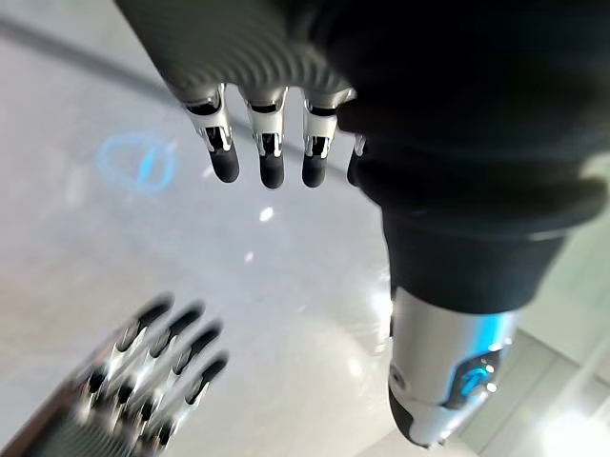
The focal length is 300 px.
How far away does the spot at pixel (446, 359) sit from the point where this was shot (m)? Digits only.

0.083

Depth to the spot at pixel (451, 400), please. Measure in m. Digits only.

0.090

Find which of the spot at pixel (559, 247) and the spot at pixel (491, 375) lies farther from the camera.

spot at pixel (491, 375)

Looking at this photo, what's the depth of the spot at pixel (465, 322) (m)? Digits only.

0.074

